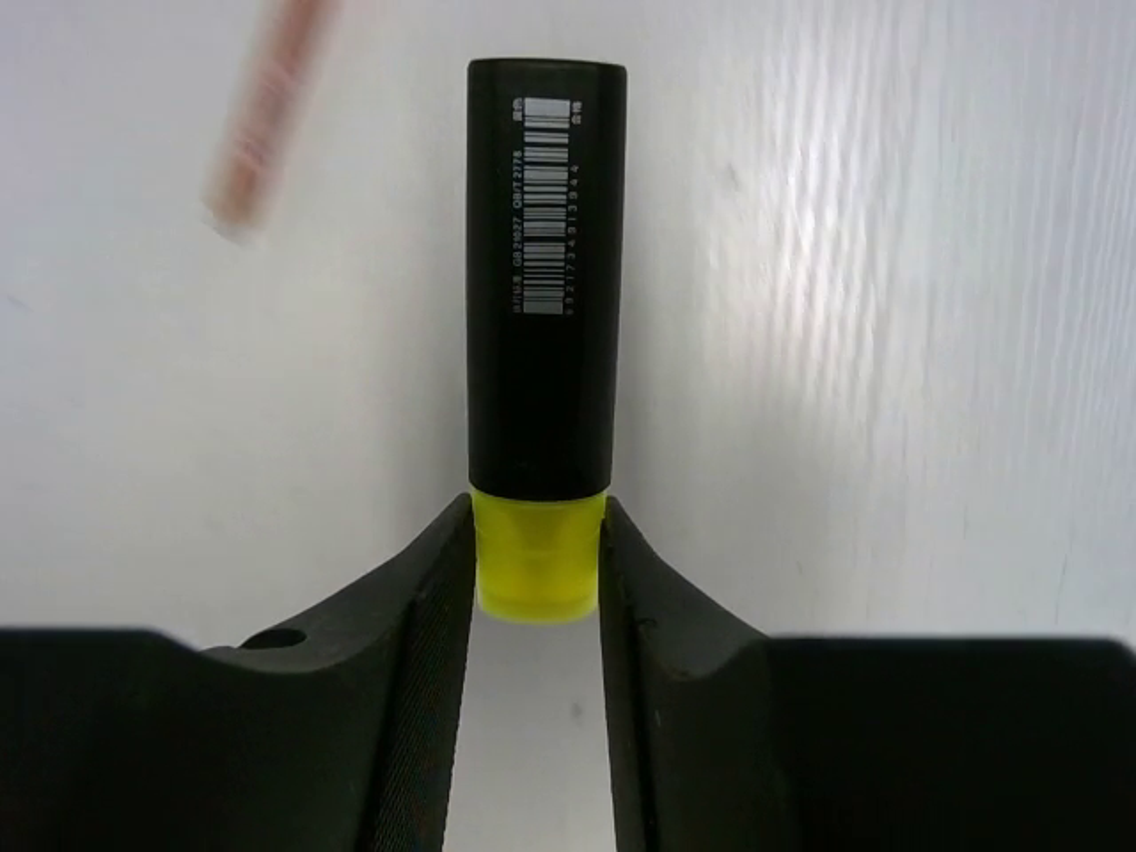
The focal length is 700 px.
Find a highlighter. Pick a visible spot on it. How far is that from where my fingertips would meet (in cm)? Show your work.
Where the fingertips would meet: at (539, 514), depth ≈ 14.9 cm
Highlighter: at (545, 123), depth ≈ 10.5 cm
Ahead = object depth − fingertip depth = 10.5 − 14.9 = -4.4 cm
Right of the fingertips ≈ 0.3 cm
Down from the fingertips ≈ -6.4 cm
Distance = √(ahead² + right² + down²) = √((-4.4)² + 0.3² + (-6.4)²) = 7.8 cm
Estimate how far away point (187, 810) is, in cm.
3.9
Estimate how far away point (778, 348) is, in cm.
20.4
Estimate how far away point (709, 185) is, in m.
0.197
